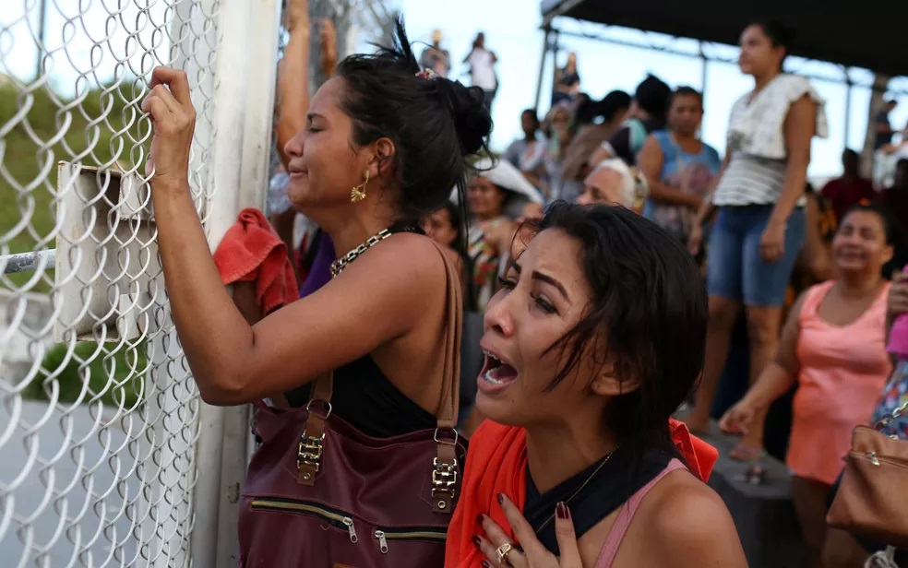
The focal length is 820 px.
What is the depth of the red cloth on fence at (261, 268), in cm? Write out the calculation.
Opposite edges: (238, 214), (298, 298)
True size ≈ 23.9 cm
Apparent size = √((298 − 238)² + (298 − 214)²) = 103 px
Distance = focal length × true size / apparent size = 820 × 23.9 / 103 = 190.3 cm
